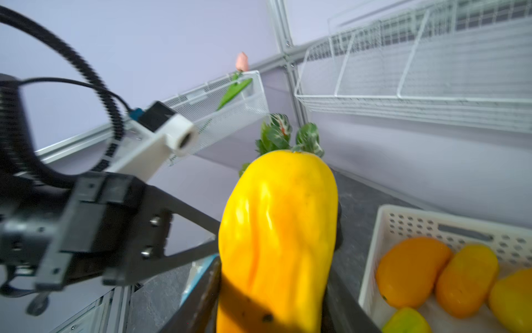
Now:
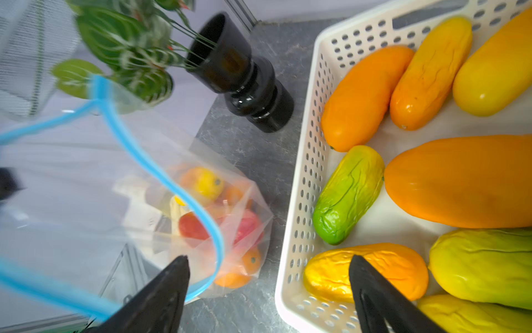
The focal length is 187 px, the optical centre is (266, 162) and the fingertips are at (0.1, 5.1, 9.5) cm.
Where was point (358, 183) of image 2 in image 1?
out of view
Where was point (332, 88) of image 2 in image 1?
[385, 247]
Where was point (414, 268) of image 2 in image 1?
out of view
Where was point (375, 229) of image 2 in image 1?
out of view
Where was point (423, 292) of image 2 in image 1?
out of view
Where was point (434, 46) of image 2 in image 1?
[471, 258]
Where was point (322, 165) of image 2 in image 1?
[370, 310]
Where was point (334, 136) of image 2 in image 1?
[388, 289]
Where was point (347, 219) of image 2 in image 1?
out of view
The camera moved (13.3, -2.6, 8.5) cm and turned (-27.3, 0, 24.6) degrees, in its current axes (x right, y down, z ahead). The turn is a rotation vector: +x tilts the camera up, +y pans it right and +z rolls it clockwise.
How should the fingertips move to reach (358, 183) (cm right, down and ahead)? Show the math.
In image 1: out of view, so can't triangulate
Estimated depth: about 21.2 cm
Right of the camera: about 10.4 cm
Down from the camera: about 2.2 cm
Offset = (right, down, depth) - fingertips = (10.4, 2.2, 21.2) - (0.1, 5.1, 9.5) = (10.3, -2.9, 11.7) cm
If I closed now, would that point be between the fingertips? no
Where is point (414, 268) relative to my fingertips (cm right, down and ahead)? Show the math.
In image 1: out of view, so can't triangulate
Estimated depth: about 16.5 cm
Right of the camera: about 13.1 cm
Down from the camera: about 8.8 cm
Offset = (right, down, depth) - fingertips = (13.1, 8.8, 16.5) - (0.1, 5.1, 9.5) = (13.0, 3.7, 7.0) cm
If I closed now, would that point be between the fingertips? no
